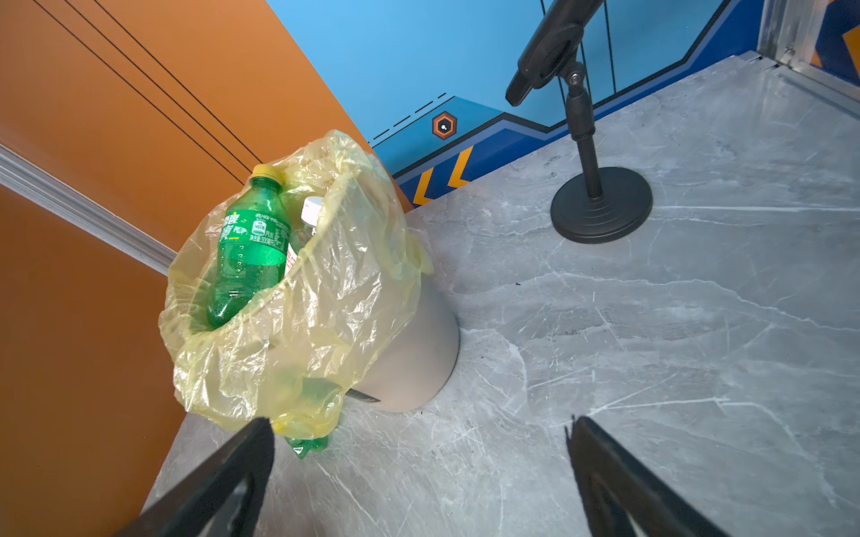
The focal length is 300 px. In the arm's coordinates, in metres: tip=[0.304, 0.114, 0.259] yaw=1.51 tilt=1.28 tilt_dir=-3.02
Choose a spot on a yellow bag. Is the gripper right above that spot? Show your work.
Yellow bag: at (279, 364)
Where the gripper would land: (575, 512)
Offset right in the image ≈ -0.124 m
Offset up in the image ≈ 0.065 m
Image right, in the arm's axes = (cos(yaw), sin(yaw)) = (cos(1.51), sin(1.51)) = (0.061, 0.998)
Image up, in the arm's axes = (-sin(yaw), cos(yaw)) = (-0.998, 0.061)
Move = offset right * image right + offset up * image up = -0.124 * (0.061, 0.998) + 0.065 * (-0.998, 0.061) = (-0.072, -0.120) m
Target = tip + move = (0.304, 0.114) + (-0.072, -0.120) = (0.232, -0.006) m
Distance to move = sqrt((-0.072)^2 + (-0.120)^2) = 0.140 m
Lined up (within 0.02 m)? 0.140 >= 0.02, so no
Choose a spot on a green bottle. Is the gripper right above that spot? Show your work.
Green bottle: at (255, 249)
Where the gripper would land: (575, 512)
Offset right in the image ≈ -0.176 m
Offset up in the image ≈ 0.174 m
Image right, in the arm's axes = (cos(yaw), sin(yaw)) = (cos(1.51), sin(1.51)) = (0.061, 0.998)
Image up, in the arm's axes = (-sin(yaw), cos(yaw)) = (-0.998, 0.061)
Move = offset right * image right + offset up * image up = -0.176 * (0.061, 0.998) + 0.174 * (-0.998, 0.061) = (-0.184, -0.165) m
Target = tip + move = (0.304, 0.114) + (-0.184, -0.165) = (0.120, -0.051) m
Distance to move = sqrt((-0.184)^2 + (-0.165)^2) = 0.247 m
Lined up (within 0.02 m)? 0.247 >= 0.02, so no
